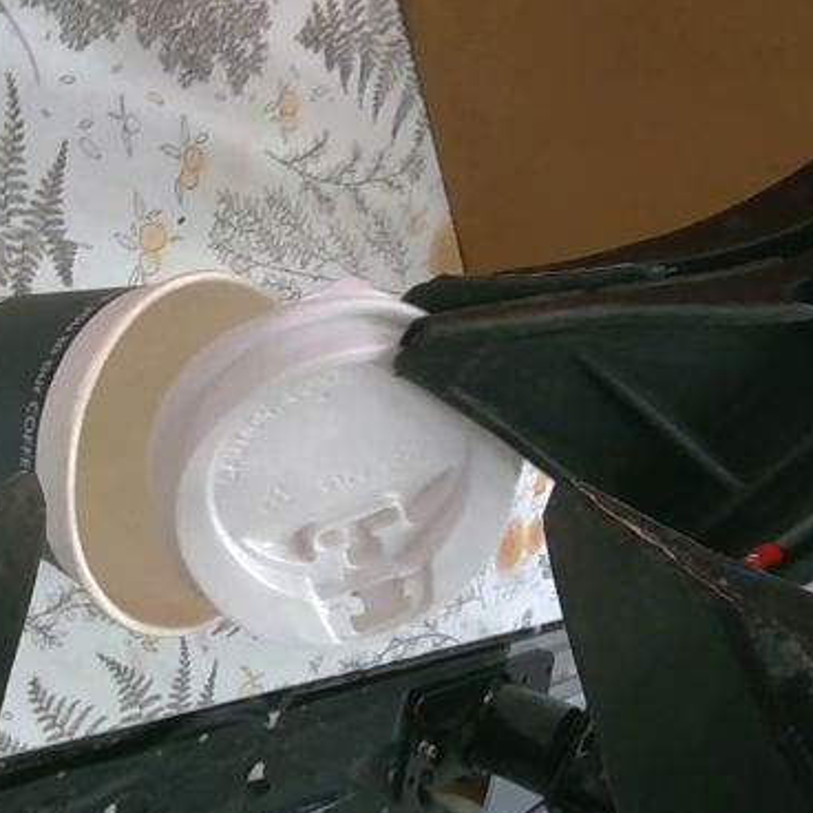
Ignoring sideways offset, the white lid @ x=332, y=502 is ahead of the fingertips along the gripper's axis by 2.2 centimeters.
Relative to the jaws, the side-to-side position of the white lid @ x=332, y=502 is 0.8 centimeters to the right.
